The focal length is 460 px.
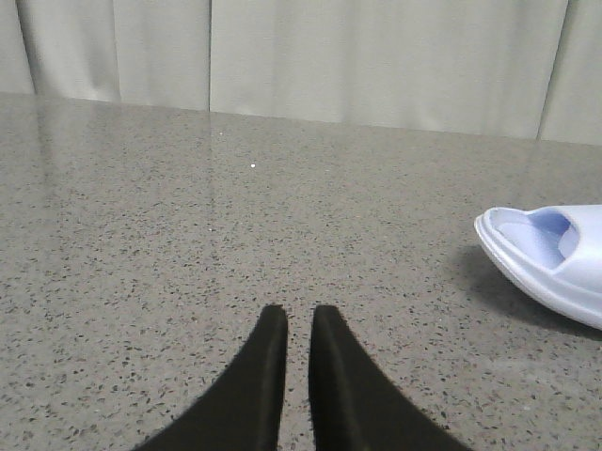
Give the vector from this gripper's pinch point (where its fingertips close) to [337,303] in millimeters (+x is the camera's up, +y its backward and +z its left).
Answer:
(-21, -146, -21)

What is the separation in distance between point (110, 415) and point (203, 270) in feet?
0.353

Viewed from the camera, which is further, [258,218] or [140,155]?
[140,155]

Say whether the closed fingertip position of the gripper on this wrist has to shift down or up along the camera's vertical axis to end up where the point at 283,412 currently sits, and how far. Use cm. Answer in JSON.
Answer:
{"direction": "down", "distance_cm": 5.2}

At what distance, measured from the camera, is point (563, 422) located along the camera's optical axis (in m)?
0.199

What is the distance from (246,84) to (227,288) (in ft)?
1.299

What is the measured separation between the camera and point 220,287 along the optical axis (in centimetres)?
26.8

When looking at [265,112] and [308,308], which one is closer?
[308,308]

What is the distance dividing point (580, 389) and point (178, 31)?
55.0cm

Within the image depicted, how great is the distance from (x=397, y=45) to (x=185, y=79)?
0.274 m

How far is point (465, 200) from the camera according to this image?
0.409 metres

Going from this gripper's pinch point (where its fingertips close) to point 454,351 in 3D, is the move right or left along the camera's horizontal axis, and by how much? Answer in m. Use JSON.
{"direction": "right", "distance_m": 0.077}

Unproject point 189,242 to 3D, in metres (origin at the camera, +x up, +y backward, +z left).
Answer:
(-0.024, -0.311, 0.075)

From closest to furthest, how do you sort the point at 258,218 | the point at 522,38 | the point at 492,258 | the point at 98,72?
the point at 492,258, the point at 258,218, the point at 522,38, the point at 98,72

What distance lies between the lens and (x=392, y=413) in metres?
0.070

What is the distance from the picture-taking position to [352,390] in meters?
0.077

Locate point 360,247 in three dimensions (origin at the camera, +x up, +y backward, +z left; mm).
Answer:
(-28, -320, -41)

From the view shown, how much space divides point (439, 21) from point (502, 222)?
381 millimetres

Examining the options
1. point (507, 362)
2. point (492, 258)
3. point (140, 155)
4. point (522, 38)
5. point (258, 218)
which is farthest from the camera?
point (522, 38)

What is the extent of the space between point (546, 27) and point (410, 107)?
0.181m

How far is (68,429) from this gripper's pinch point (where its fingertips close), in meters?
0.120

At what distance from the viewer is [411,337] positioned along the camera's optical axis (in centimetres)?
24.1

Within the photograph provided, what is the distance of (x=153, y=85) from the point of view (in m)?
0.612

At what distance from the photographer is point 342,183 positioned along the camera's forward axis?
0.425 meters

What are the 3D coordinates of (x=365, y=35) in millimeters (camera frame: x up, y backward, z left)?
(215, -584, -80)

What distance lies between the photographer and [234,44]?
58.2cm

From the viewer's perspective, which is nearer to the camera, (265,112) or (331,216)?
(331,216)
